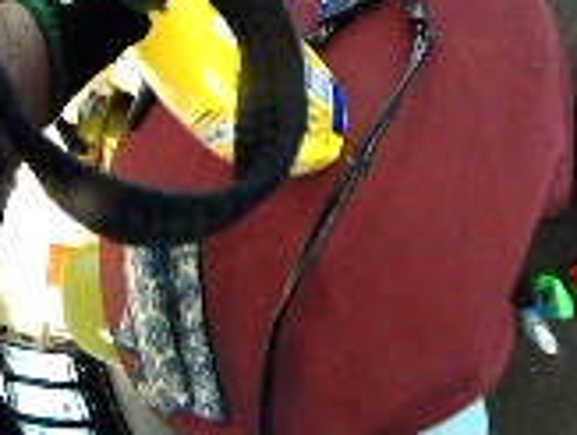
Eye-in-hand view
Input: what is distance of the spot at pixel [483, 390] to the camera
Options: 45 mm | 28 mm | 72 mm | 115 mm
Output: 115 mm
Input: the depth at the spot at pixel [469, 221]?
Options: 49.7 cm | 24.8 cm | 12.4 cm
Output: 12.4 cm
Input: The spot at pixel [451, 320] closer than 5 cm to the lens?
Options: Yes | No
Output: No
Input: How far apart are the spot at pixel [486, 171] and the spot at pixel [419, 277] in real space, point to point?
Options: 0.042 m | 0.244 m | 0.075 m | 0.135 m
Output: 0.075 m
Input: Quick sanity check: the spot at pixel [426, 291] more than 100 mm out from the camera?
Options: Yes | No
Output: Yes
